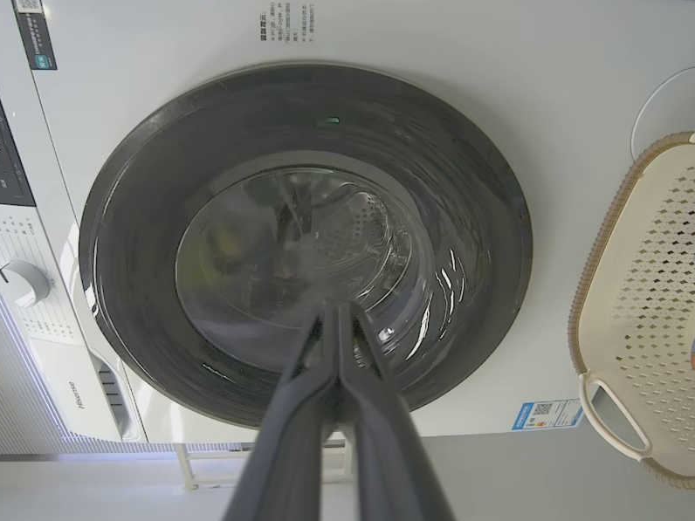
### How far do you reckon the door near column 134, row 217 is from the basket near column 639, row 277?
about 53.2 cm

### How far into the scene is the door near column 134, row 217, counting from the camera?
about 37.7 cm

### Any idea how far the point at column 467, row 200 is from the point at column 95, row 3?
about 34.8 cm

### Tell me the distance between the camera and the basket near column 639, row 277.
about 49.1 cm

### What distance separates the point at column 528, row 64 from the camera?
about 37.4 cm

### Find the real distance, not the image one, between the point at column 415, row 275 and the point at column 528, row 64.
about 24.8 cm

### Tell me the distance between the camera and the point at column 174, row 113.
about 31.8 cm

